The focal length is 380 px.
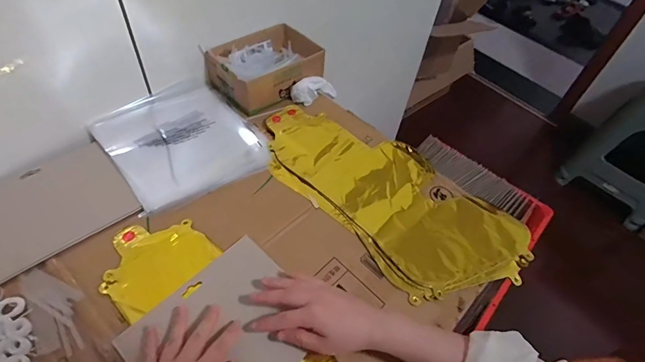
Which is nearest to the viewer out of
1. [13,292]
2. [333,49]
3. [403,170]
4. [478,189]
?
[13,292]

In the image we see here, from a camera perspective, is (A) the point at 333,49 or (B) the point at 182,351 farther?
(A) the point at 333,49

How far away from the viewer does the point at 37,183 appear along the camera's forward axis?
1.858 feet

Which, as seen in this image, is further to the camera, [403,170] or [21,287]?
[403,170]

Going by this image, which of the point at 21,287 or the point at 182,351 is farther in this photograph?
the point at 21,287

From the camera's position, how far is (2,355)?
15.92 inches

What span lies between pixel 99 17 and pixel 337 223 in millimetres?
485

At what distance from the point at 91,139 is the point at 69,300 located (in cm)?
27.5

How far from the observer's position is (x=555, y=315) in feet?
6.230

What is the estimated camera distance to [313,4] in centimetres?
134.6

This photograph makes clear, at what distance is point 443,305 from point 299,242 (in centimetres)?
20.9

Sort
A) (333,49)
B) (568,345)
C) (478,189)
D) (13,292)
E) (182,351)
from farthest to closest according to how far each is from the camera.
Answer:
(568,345) > (333,49) > (478,189) > (13,292) > (182,351)

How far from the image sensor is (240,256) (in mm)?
503

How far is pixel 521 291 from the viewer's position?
1912mm

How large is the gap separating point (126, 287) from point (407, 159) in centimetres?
45.3

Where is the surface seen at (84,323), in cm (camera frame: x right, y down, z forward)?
(-27.1, 16.3, 43.6)

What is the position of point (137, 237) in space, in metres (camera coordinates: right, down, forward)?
(-0.246, 0.075, 0.508)

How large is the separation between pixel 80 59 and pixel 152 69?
10.2cm

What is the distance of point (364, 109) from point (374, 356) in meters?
1.260

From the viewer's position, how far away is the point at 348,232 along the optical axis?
54.9 centimetres

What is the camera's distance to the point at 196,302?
1.518ft

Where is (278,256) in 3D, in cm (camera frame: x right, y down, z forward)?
(-6.0, 10.4, 52.4)

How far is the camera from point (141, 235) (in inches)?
20.05
